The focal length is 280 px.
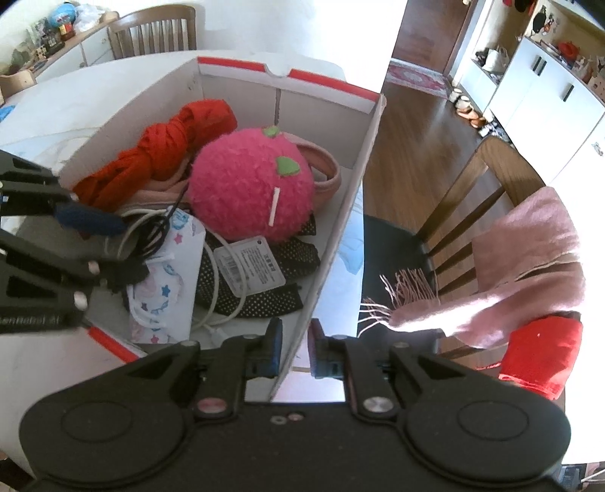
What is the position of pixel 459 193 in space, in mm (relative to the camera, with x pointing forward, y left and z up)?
(532, -353, 148)

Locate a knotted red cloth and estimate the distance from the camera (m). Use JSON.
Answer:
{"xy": [166, 148], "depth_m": 0.197}

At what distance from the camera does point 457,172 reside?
4.876ft

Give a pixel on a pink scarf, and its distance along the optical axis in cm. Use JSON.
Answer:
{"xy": [529, 257], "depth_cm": 32.9}

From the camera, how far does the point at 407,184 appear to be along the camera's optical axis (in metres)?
1.362

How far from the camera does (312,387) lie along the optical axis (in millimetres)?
206

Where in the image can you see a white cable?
(216,285)

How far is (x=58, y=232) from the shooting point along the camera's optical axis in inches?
6.39

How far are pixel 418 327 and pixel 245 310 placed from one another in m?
0.417

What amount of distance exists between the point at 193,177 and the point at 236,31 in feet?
3.908

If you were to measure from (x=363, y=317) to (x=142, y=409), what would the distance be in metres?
0.535

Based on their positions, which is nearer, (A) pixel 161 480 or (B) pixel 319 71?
(A) pixel 161 480

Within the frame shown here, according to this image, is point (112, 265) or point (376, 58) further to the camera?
point (376, 58)

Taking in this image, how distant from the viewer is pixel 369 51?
0.961 m

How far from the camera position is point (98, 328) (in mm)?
111

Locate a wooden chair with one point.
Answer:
(472, 211)

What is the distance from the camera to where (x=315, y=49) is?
0.981m

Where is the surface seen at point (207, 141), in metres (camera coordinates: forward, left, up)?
(0.225, 0.081, 0.106)

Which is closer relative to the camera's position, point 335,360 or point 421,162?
point 335,360

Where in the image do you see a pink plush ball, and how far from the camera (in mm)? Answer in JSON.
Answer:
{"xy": [251, 186], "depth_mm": 170}

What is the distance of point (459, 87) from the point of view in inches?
80.67

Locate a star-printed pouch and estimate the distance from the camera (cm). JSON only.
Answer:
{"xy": [166, 287], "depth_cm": 18.7}

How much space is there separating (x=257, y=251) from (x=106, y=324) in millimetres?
156
